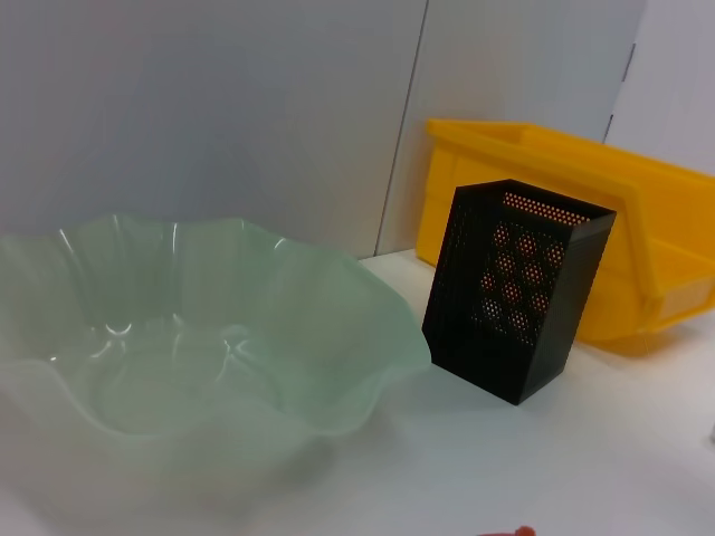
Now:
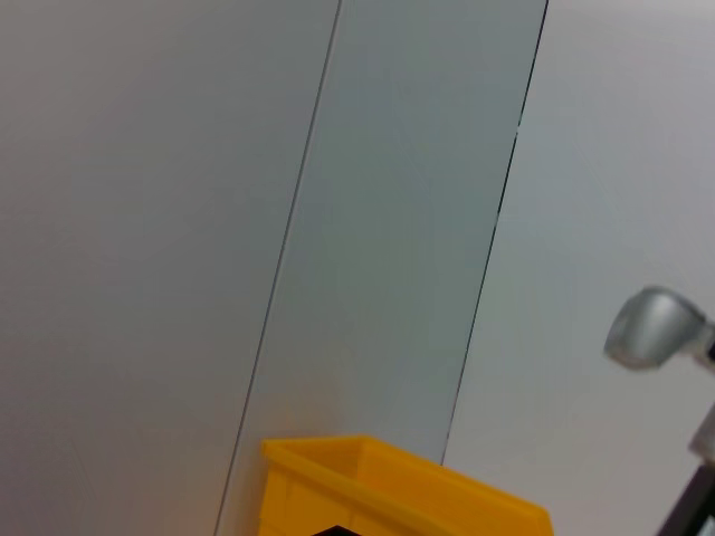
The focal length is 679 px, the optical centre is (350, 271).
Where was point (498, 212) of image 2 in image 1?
out of view
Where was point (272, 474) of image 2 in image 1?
[436, 152]
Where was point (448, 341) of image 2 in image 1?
[615, 29]
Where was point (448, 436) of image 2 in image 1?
[605, 136]
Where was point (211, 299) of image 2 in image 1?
out of view
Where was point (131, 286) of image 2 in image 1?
out of view
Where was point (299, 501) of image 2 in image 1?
[466, 173]
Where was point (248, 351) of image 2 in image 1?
[412, 23]
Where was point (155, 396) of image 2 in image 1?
[329, 64]
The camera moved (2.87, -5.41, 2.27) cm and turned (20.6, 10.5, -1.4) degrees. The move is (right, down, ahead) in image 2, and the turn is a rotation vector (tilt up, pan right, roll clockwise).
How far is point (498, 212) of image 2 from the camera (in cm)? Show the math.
In image 1: out of view, so can't triangulate
Estimated depth ≈ 87.7 cm
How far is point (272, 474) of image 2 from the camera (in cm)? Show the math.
In image 1: (436, 152)
Lens distortion: small
Corrected for the turn = (436, 152) rotated by (-20.6, -10.5, 1.4) degrees = (310, 400)
Disparity in y = 400 - 474 = -74 px
Pixels from centre = 400 - 271 = 129 px
Depth = (focal length × move down - pixels from centre × move ahead) / disparity = (679 × (-5.41) - 129 × 2.27) / (-74) = (-3673.39 - 292.83) / (-74) = -3966.22 / (-74) = 53.6 cm
